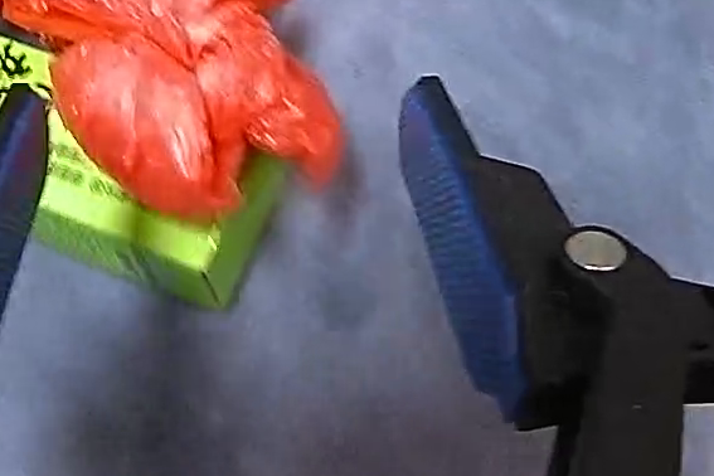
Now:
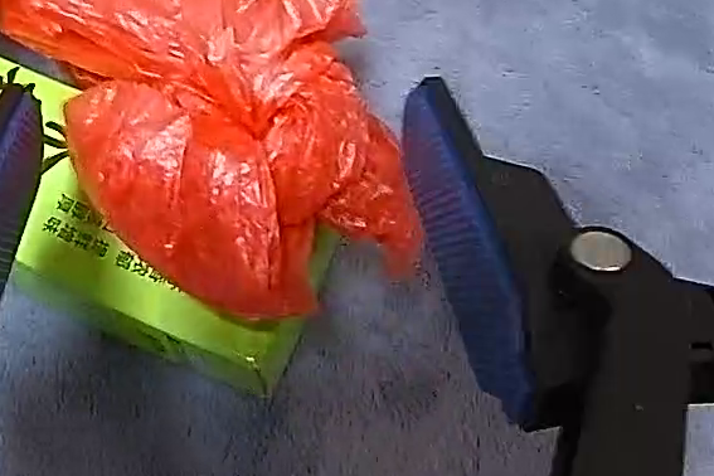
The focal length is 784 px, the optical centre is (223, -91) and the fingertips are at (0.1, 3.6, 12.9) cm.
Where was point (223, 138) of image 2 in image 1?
[166, 74]
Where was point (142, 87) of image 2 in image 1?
[108, 43]
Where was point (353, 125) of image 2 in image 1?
[267, 59]
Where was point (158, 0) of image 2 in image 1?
out of view
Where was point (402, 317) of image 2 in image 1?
[339, 236]
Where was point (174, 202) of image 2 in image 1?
[129, 126]
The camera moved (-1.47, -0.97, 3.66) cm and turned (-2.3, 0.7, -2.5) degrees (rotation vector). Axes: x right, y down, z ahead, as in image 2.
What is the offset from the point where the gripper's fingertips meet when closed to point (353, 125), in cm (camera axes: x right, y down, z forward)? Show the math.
Same point in image 1: (267, 59)
Lens distortion: small
With the camera's turn undone = (267, 59) rotated by (2.3, -0.7, 2.5) degrees = (251, 28)
Disparity in x = 251 - 353 = -102 px
Pixels from centre = 251 - 223 = 28 px
Depth = (focal length * move right - pixels from centre * move ahead) / disparity = (784 * (-1.47) - 28 * 3.66) / (-102) = (-1152.48 - 102.48) / (-102) = -1254.96 / (-102) = 12.3 cm
Right of the camera = (x - centre x) * depth / focal length = (353 - 223) * 12.3 / 784 = 2.0 cm
Down from the camera = (y - centre y) * depth / focal length = (125 - (-91)) * 12.3 / 784 = 3.4 cm
From the fingertips = (right, down, depth) - fingertips = (2.0, 3.4, 12.3) - (0.1, 3.6, 12.9) = (1.9, -0.2, -0.6) cm
Between the fingers? yes
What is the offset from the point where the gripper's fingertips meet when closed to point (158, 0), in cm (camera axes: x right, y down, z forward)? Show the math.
Same point in image 1: out of view, so can't triangulate
Estimated depth ~ 13.7 cm
Right of the camera = (x - centre x) * depth / focal length = (158 - 223) * 13.7 / 784 = -1.1 cm
Down from the camera = (y - centre y) * depth / focal length = (0 - (-91)) * 13.7 / 784 = 1.6 cm
From the fingertips = (right, down, depth) - fingertips = (-1.1, 1.6, 13.7) - (0.1, 3.6, 12.9) = (-1.2, -2.0, 0.8) cm
Between the fingers? maybe
